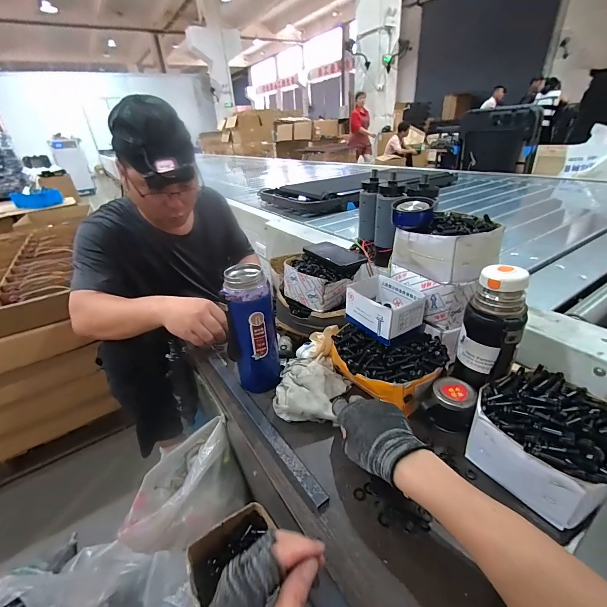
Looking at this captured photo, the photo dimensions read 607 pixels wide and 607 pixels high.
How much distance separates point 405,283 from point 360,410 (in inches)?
10.12

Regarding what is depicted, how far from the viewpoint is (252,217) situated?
1.581 m

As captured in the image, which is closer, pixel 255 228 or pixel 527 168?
pixel 255 228

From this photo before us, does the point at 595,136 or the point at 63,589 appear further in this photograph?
the point at 595,136

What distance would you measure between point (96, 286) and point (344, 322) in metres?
0.612

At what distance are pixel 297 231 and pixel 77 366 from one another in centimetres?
93.7

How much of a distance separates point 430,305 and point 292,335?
1.014ft

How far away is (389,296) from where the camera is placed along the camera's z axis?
598mm

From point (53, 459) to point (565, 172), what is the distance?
2.948 metres

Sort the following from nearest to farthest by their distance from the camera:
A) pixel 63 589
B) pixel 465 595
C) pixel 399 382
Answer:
1. pixel 465 595
2. pixel 399 382
3. pixel 63 589

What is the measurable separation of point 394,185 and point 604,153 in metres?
1.736

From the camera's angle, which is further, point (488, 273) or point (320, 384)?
point (320, 384)

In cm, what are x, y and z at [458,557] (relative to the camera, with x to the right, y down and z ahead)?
(16.4, 26.8, 32.9)

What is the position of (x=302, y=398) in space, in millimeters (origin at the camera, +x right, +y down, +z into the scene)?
(-2, 151, 493)

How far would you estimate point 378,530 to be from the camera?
1.192 feet

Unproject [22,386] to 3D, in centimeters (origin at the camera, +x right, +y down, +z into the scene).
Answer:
(-94.2, 27.9, 104.5)

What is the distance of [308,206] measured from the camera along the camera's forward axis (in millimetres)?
1416

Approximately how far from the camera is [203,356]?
66.0cm

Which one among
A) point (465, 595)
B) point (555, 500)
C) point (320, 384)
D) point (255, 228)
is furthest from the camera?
point (255, 228)

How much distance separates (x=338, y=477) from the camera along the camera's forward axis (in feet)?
1.382

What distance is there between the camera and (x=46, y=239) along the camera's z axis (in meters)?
1.488

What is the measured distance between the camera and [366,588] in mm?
319

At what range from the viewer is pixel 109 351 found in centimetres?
73.9
